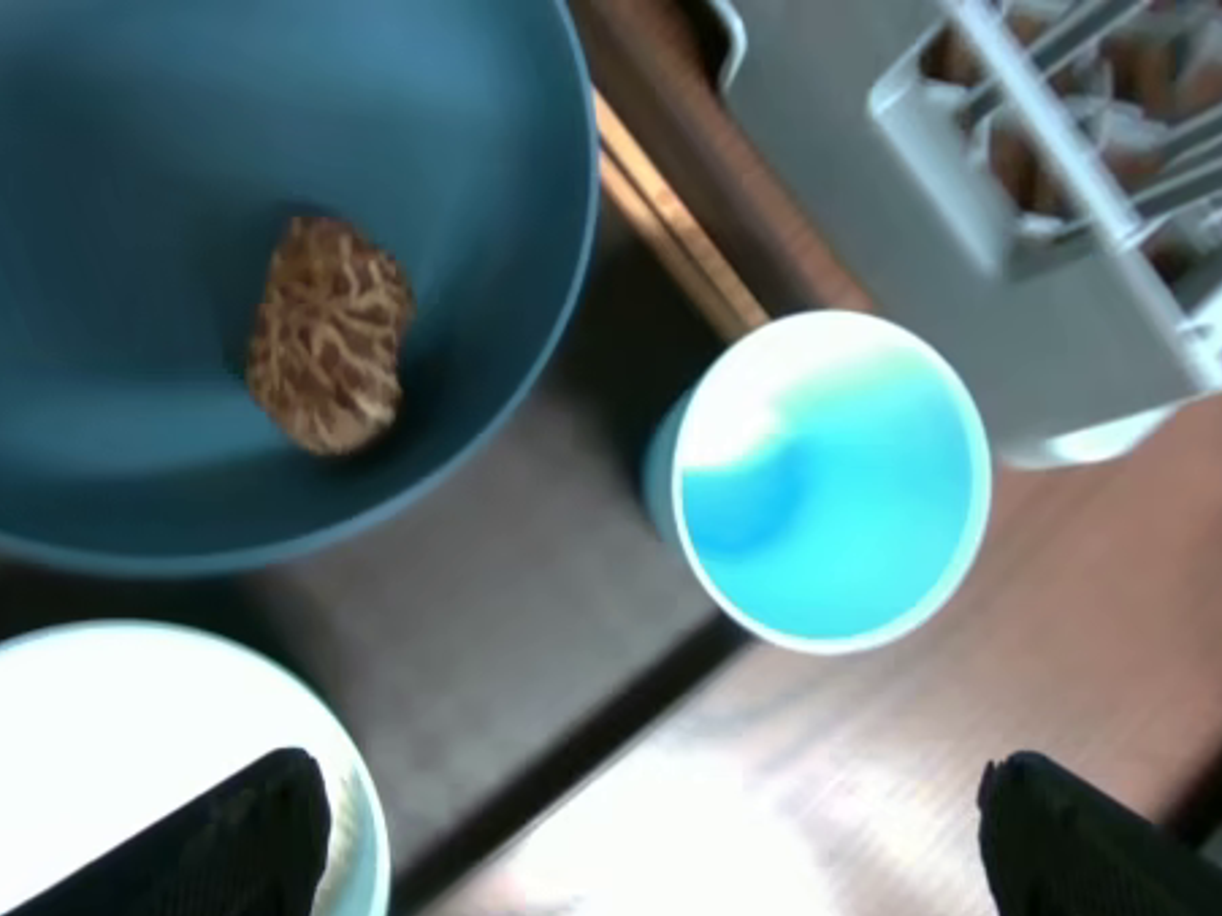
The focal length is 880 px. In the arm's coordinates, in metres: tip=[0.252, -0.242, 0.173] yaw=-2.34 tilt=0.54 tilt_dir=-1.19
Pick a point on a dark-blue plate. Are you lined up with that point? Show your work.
Dark-blue plate: pixel (60, 220)
Going straight down, the gripper lands at: (520, 619)
Gap right in the image ≈ -0.125 m
Gap up in the image ≈ 0.111 m
Image right, in the arm's axes = (cos(yaw), sin(yaw)) = (cos(-2.34), sin(-2.34)) = (-0.696, -0.718)
Image up, in the arm's axes = (-sin(yaw), cos(yaw)) = (0.718, -0.696)
Move = gap right × image right + gap up × image up = -0.125 × (-0.696, -0.718) + 0.111 × (0.718, -0.696) = (0.167, 0.012) m
Target = tip + move = (0.252, -0.242) + (0.167, 0.012) = (0.419, -0.230) m
Length of the move = √(0.167² + 0.012²) = 0.167 m
Lined up (within 0.02 m)? 0.167 ≥ 0.02, so no
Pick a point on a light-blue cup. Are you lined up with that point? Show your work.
Light-blue cup: pixel (833, 481)
Going straight down, the gripper lands at: (520, 619)
Gap right in the image ≈ 0.091 m
Gap up in the image ≈ 0.042 m
Image right, in the arm's axes = (cos(yaw), sin(yaw)) = (cos(-2.34), sin(-2.34)) = (-0.696, -0.718)
Image up, in the arm's axes = (-sin(yaw), cos(yaw)) = (0.718, -0.696)
Move = gap right × image right + gap up × image up = 0.091 × (-0.696, -0.718) + 0.042 × (0.718, -0.696) = (-0.033, -0.095) m
Target = tip + move = (0.252, -0.242) + (-0.033, -0.095) = (0.219, -0.337) m
Length of the move = √((-0.033)² + (-0.095)²) = 0.101 m
Lined up (within 0.02 m)? 0.101 ≥ 0.02, so no
